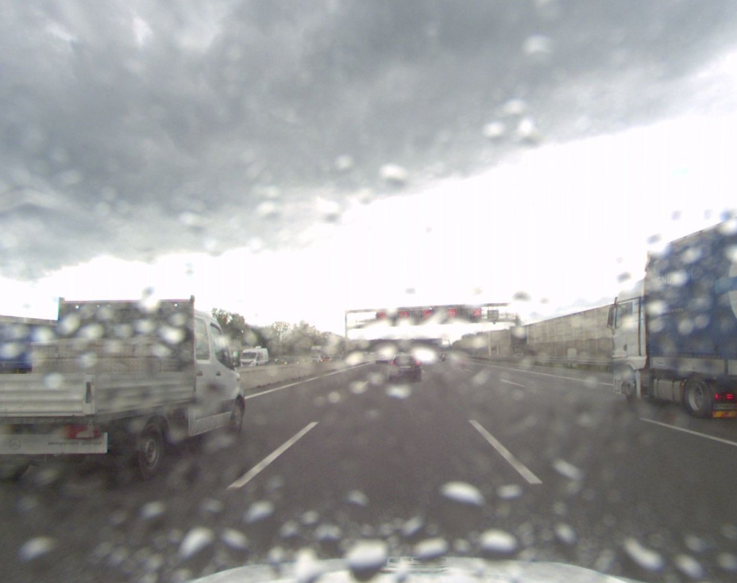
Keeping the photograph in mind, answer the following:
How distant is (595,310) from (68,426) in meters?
57.1

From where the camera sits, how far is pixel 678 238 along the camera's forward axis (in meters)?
12.7

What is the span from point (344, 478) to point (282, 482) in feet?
2.45

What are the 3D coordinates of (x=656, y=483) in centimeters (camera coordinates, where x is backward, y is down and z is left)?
(-595, 213, -324)

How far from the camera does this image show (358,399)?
18.4 metres

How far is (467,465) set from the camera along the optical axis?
7.31m

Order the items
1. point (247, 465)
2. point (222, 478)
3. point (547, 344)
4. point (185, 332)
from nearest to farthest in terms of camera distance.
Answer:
point (222, 478) → point (247, 465) → point (185, 332) → point (547, 344)

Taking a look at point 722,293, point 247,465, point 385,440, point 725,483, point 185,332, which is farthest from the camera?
point 722,293

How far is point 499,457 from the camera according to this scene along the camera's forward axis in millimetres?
7728

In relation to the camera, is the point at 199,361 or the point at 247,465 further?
the point at 199,361

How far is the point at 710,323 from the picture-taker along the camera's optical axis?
11.3 metres

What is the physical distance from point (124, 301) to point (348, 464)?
347 centimetres

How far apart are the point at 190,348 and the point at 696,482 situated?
7.12 meters

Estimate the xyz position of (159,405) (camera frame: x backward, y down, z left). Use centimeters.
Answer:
(-716, 146, 268)

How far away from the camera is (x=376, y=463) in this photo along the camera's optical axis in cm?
752

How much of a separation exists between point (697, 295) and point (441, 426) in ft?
20.7

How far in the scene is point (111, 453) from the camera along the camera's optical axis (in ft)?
21.4

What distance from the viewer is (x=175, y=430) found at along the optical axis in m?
7.64

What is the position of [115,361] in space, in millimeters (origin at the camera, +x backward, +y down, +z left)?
(-6422, 798, 2873)

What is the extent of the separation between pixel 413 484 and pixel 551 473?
176 cm

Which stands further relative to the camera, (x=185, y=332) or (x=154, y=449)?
(x=185, y=332)

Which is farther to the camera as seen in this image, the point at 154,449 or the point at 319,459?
the point at 319,459

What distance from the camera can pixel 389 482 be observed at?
6.28m
